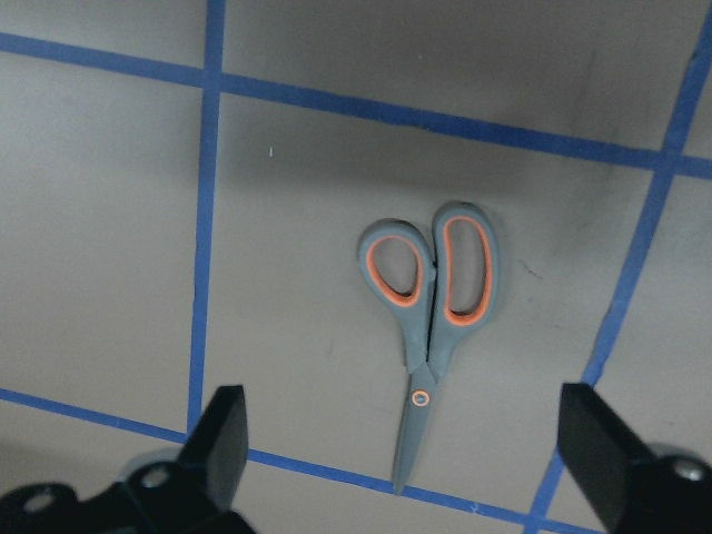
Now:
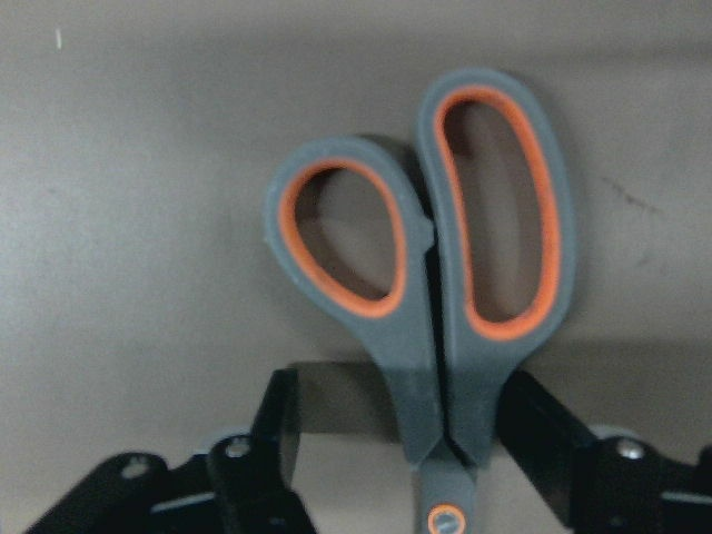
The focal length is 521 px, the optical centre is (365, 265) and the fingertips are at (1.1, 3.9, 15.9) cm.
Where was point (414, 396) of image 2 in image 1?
[415, 342]
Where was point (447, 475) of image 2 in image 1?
[424, 378]
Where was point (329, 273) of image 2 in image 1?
[386, 284]
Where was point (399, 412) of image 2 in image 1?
[407, 348]
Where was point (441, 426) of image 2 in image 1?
[425, 357]
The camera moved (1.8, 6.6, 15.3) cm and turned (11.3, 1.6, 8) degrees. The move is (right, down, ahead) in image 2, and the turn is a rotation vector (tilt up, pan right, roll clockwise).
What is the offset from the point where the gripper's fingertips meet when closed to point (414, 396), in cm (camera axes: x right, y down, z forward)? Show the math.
Match in image 1: (415, 342)
Lens distortion: small
Corrected for the turn = (415, 342) rotated by (-11.3, -1.6, -8) degrees = (421, 444)
Disparity in y = 444 - 396 = 48 px
Pixels from centre = 444 - 265 = 179 px
Depth = (focal length * move down - pixels from centre * move ahead) / disparity = (521 * 6.6 - 179 * 15.3) / 48 = (3438.6 - 2738.7) / 48 = 699.9 / 48 = 14.6 cm
Right of the camera = (x - centre x) * depth / focal length = (414 - 365) * 14.6 / 521 = 1.4 cm
Down from the camera = (y - centre y) * depth / focal length = (396 - 265) * 14.6 / 521 = 3.7 cm
From the fingertips = (right, down, depth) - fingertips = (1.4, 3.7, 14.6) - (1.1, 3.9, 15.9) = (0.3, -0.2, -1.3) cm
Is that point where the fingertips would close? yes
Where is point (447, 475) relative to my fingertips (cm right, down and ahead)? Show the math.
Match in image 1: (424, 378)
Lens distortion: small, but the shift is too small to rely on once the turn is undone
Depth by eye: about 14.4 cm
Right of the camera = (x - centre x) * depth / focal length = (447 - 365) * 14.4 / 521 = 2.3 cm
Down from the camera = (y - centre y) * depth / focal length = (475 - 265) * 14.4 / 521 = 5.8 cm
From the fingertips = (right, down, depth) - fingertips = (2.3, 5.8, 14.4) - (1.1, 3.9, 15.9) = (1.2, 1.9, -1.5) cm
Is that point where the fingertips would close? maybe
